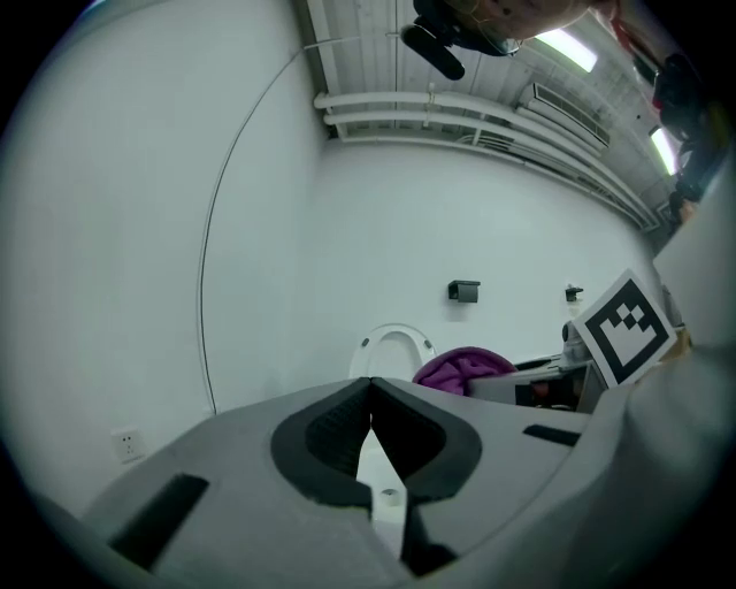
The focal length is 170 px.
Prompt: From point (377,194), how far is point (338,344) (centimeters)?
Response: 110.5 cm

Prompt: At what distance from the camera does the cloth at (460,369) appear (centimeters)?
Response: 16.1 cm

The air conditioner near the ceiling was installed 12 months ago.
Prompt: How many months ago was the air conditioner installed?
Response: It was installed 12 months ago.

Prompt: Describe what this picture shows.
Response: A fisheye view past a gripper shows a white-walled room with a toilet seat, a purple cloth, a black-and-white square marker, a wall-mounted holder, and pipes and lights overhead.

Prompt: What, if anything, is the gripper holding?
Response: The gripper isn't holding anything.

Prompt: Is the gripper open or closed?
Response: The gripper is closed, with its finger tips together.

